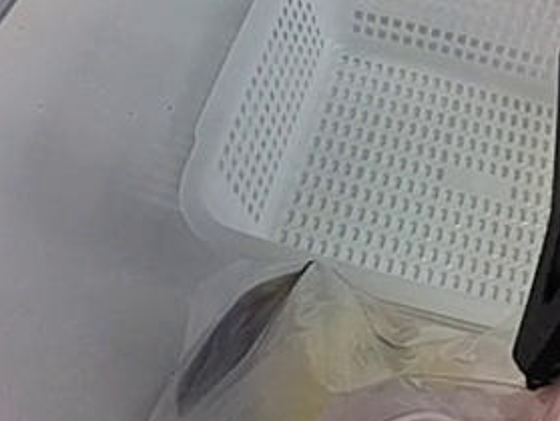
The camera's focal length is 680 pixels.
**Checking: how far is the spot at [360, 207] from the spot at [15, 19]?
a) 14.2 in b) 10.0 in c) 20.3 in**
a

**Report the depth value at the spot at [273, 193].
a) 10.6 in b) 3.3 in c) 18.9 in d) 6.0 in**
c

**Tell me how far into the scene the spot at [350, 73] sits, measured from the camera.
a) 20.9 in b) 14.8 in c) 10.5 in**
a

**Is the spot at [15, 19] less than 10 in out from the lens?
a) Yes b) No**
b

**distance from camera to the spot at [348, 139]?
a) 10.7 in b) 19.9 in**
b

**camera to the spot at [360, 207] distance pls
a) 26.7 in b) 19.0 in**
b

